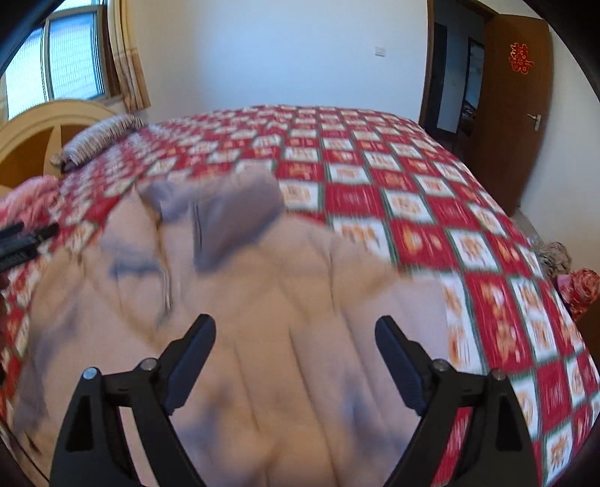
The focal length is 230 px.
Q1. What is the depth value of the pale quilted jacket at [262, 318]?
A1. 196 mm.

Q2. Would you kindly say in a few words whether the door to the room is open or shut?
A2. It is open.

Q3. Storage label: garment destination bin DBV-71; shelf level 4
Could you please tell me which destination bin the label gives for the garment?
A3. Bin DBV-71

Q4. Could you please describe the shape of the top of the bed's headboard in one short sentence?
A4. The top of the headboard is curved like an arch.

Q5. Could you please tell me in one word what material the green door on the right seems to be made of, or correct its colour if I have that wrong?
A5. Brown

